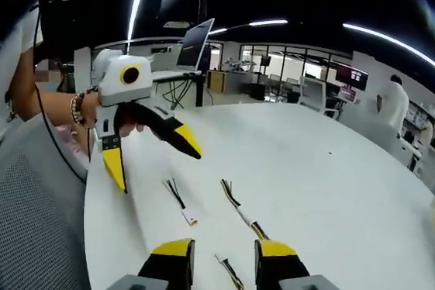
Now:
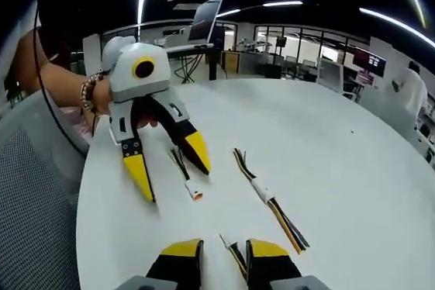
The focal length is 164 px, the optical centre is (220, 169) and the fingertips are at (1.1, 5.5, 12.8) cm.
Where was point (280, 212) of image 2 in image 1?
[262, 233]
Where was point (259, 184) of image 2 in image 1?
[244, 210]
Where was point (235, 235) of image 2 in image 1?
[226, 253]
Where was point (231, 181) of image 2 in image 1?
[220, 210]
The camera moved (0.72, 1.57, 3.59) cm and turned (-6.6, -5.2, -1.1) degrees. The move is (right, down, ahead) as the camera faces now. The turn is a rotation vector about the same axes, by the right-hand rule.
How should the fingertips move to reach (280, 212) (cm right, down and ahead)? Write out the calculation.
Same point in image 1: (262, 233)
Lens distortion: small
With the camera's turn undone = (262, 233) rotated by (6.6, 5.2, 1.1) degrees = (275, 214)
Parallax in x = 275 - 280 = -5 px, too small to triangulate
Depth ≈ 16.0 cm
Right of the camera ≈ 6.2 cm
Down from the camera ≈ 4.4 cm
Offset = (right, down, depth) - fingertips = (6.2, 4.4, 16.0) - (1.1, 5.5, 12.8) = (5.1, -1.1, 3.2) cm
Between the fingers? no
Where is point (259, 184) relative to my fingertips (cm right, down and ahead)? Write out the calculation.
Same point in image 1: (244, 210)
Lens distortion: small
With the camera's turn undone = (244, 210) rotated by (6.6, 5.2, 1.1) degrees = (258, 192)
Parallax in y = 192 - 184 = 8 px, too small to triangulate
Depth ≈ 18.4 cm
Right of the camera = (x - centre x) * depth / focal length = (259 - 220) * 18.4 / 164 = 4.4 cm
Down from the camera = (y - centre y) * depth / focal length = (184 - 169) * 18.4 / 164 = 1.7 cm
Offset = (right, down, depth) - fingertips = (4.4, 1.7, 18.4) - (1.1, 5.5, 12.8) = (3.3, -3.8, 5.6) cm
Between the fingers? no
